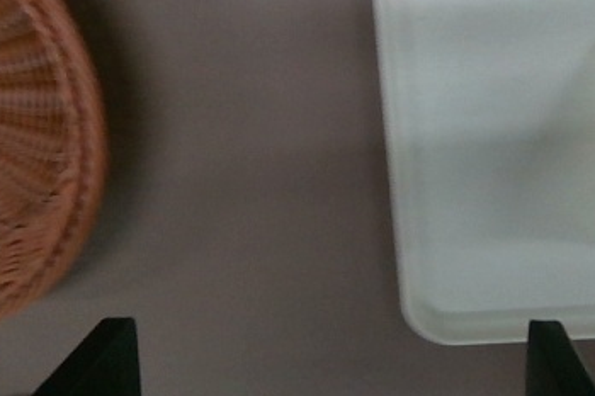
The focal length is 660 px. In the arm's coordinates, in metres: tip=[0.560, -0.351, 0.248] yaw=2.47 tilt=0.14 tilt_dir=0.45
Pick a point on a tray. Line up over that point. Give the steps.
Tray: pixel (502, 123)
Spot straight below the gripper: (388, 87)
Gap right in the picture ≈ 0.068 m
Gap up in the picture ≈ -0.021 m
Picture right, in the arm's axes = (cos(yaw), sin(yaw)) = (cos(2.47), sin(2.47)) = (-0.783, 0.622)
Picture up, in the arm's axes = (-sin(yaw), cos(yaw)) = (-0.622, -0.783)
Move = gap right × picture right + gap up × picture up = 0.068 × (-0.783, 0.622) + (-0.021) × (-0.622, -0.783) = (-0.040, 0.059) m
Target = tip + move = (0.560, -0.351) + (-0.040, 0.059) = (0.520, -0.292) m
Length of the move = √((-0.040)² + 0.059²) = 0.071 m
Lined up already (within 0.02 m)? 0.071 ≥ 0.02, so no
